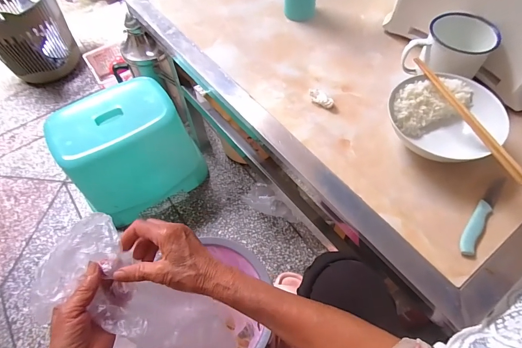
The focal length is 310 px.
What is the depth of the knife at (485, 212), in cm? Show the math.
Opposite edges: (498, 178), (466, 257)
Physical size across the line of sight ≈ 11.3 cm
Size in the image = √((498 − 466)² + (257 − 178)²) = 85 px
Distance = focal length × physical size ÷ size in the image = 310 × 11.3 ÷ 85 = 41.2 cm
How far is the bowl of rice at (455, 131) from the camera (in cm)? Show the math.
Opposite edges: (389, 118), (508, 118)
Physical size across the line of sight ≈ 17.4 cm
Size in the image = 508 − 389 = 119 px
Distance = focal length × physical size ÷ size in the image = 310 × 17.4 ÷ 119 = 45.3 cm
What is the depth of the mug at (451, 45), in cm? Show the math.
Opposite edges: (406, 45), (500, 45)
Physical size across the line of sight ≈ 15.0 cm
Size in the image = 500 − 406 = 94 px
Distance = focal length × physical size ÷ size in the image = 310 × 15.0 ÷ 94 = 49.5 cm
